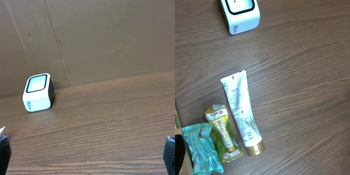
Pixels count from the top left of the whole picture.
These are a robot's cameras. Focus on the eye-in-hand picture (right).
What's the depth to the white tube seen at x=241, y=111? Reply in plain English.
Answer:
The white tube seen at x=241, y=111 is at a depth of 385 millimetres.
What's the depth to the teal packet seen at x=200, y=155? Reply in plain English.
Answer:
The teal packet seen at x=200, y=155 is at a depth of 369 millimetres.
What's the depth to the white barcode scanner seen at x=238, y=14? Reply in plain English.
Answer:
The white barcode scanner seen at x=238, y=14 is at a depth of 398 millimetres.
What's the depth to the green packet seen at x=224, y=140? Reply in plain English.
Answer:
The green packet seen at x=224, y=140 is at a depth of 364 millimetres.
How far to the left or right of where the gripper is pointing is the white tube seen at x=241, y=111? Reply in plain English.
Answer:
The left-right offset of the white tube seen at x=241, y=111 with respect to the end effector is 58 millimetres to the left.
